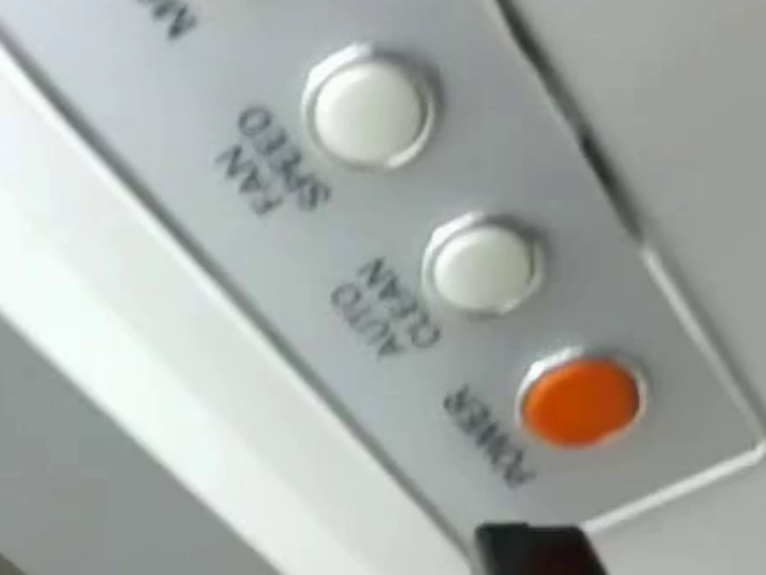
- the orange POWER button aperture needed: 16 millimetres
